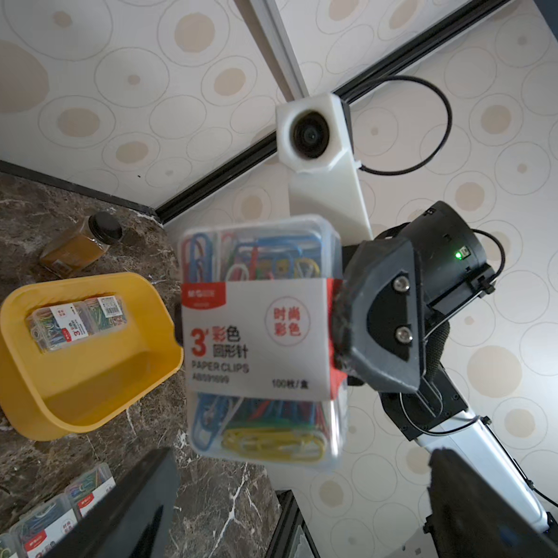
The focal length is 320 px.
| the yellow storage box near column 64, row 391 depth along approach from the gripper tips | 23.1 cm |
| left or right from the gripper to the yellow storage box near column 64, row 391 | left |
